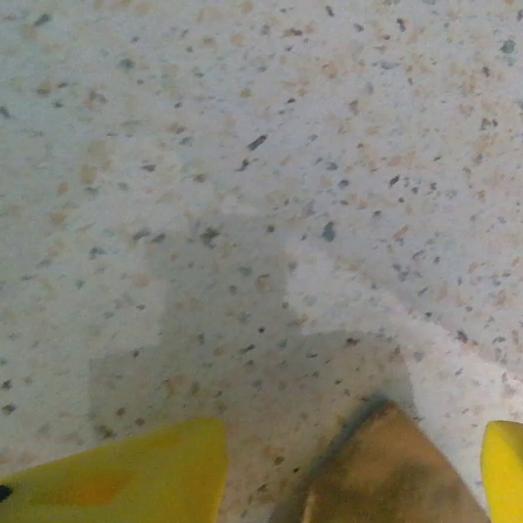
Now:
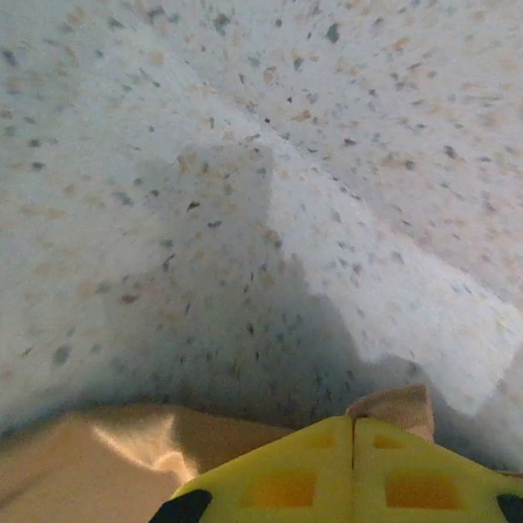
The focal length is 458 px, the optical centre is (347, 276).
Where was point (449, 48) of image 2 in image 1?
[453, 231]
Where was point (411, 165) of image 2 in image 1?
[420, 357]
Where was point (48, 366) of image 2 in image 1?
out of view
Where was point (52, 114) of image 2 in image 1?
[27, 351]
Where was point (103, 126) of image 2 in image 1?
[83, 356]
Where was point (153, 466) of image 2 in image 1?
out of view
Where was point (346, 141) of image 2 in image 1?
[348, 340]
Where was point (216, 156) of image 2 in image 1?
[206, 373]
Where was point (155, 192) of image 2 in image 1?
[139, 420]
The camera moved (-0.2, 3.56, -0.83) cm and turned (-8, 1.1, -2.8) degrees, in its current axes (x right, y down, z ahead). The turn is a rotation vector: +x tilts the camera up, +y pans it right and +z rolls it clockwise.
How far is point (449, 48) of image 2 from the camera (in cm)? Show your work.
Same point in image 1: (453, 231)
Lens distortion: small
Without the rotation = (453, 231) rotated by (8, -1.1, 2.8) degrees = (450, 171)
Parallax in y = 171 − 48 = 123 px
Pixels from centre = 171 − 276 = -105 px
Depth = (focal length × move down − pixels from centre × move ahead) ÷ parallax = (458 × 3.56 − (-105) × (-0.83)) ÷ 123 = (1630.48 − 87.15) ÷ 123 = 1543.33 ÷ 123 = 12.5 cm
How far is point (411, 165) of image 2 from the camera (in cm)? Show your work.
Same point in image 1: (420, 357)
Lens distortion: small
Without the rotation = (420, 357) rotated by (8, -1.1, 2.8) degrees = (408, 295)
Parallax in y = 295 − 165 = 130 px
Pixels from centre = 295 − 276 = 19 px
Depth = (focal length × move down − pixels from centre × move ahead) ÷ parallax = (458 × 3.56 − 19 × (-0.83)) ÷ 130 = (1630.48 − (-15.77)) ÷ 130 = 1646.25 ÷ 130 = 12.7 cm
